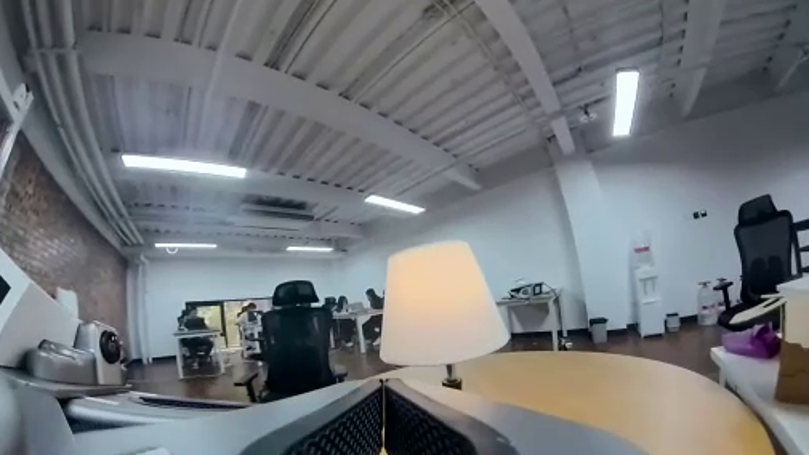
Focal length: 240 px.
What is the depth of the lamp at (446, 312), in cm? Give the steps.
Actual span ≈ 17.9 cm
Opposite edges: (443, 366), (452, 240)
Span in the image = √((452 - 443)² + (366 - 240)²) = 126 px
Depth = focal length · actual span / span in the image = 240 · 17.9 / 126 = 34.1 cm
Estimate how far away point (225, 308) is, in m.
4.609
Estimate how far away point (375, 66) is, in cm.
181.1
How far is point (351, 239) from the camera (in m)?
6.116
